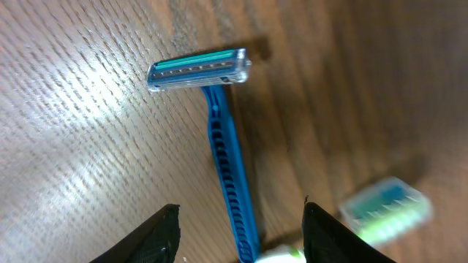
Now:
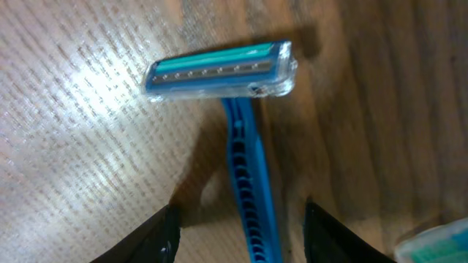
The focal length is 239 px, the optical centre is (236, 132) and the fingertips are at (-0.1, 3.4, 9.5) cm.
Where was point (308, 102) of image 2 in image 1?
[266, 92]
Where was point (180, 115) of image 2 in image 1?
[172, 103]
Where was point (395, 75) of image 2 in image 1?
[327, 72]
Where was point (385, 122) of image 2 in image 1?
[323, 106]
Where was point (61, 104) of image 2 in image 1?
[79, 97]
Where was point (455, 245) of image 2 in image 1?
[384, 200]
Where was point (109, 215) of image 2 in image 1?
[114, 188]
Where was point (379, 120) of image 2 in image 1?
[318, 106]
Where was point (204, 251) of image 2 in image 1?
[192, 215]
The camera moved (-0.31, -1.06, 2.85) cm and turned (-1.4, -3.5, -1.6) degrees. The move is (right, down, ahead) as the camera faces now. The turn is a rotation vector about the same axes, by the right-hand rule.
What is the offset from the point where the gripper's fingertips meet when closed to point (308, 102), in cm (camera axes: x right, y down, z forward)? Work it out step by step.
Match in image 1: (266, 92)
Lens distortion: small
With the camera's turn undone = (266, 92) rotated by (1.4, 3.5, 1.6) degrees = (282, 87)
Disparity in x = 282 - 308 = -26 px
Pixels from centre = 282 - 236 = 46 px
Depth = (focal length * move right - pixels from centre * move ahead) / disparity = (239 * (-0.31) - 46 * 2.85) / (-26) = (-74.09 - 131.1) / (-26) = -205.19 / (-26) = 7.9 cm
Right of the camera = (x - centre x) * depth / focal length = (308 - 236) * 7.9 / 239 = 2.4 cm
Down from the camera = (y - centre y) * depth / focal length = (102 - 132) * 7.9 / 239 = -1.0 cm
Offset = (right, down, depth) - fingertips = (2.4, -1.0, 7.9) - (-0.1, 3.4, 9.5) = (2.5, -4.4, -1.6) cm
Between the fingers? no
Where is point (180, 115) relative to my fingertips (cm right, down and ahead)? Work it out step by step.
Match in image 1: (172, 103)
Lens distortion: small
With the camera's turn undone = (172, 103) rotated by (1.4, 3.5, 1.6) degrees = (188, 96)
Disparity in y = 96 - 115 = -19 px
Pixels from centre = 96 - 132 = -36 px
Depth = (focal length * move down - pixels from centre * move ahead) / disparity = (239 * (-1.06) - (-36) * 2.85) / (-19) = (-253.34 - (-102.6)) / (-19) = -150.74 / (-19) = 7.9 cm
Right of the camera = (x - centre x) * depth / focal length = (180 - 236) * 7.9 / 239 = -1.9 cm
Down from the camera = (y - centre y) * depth / focal length = (115 - 132) * 7.9 / 239 = -0.6 cm
Offset = (right, down, depth) - fingertips = (-1.9, -0.6, 7.9) - (-0.1, 3.4, 9.5) = (-1.8, -4.0, -1.6) cm
Between the fingers? no
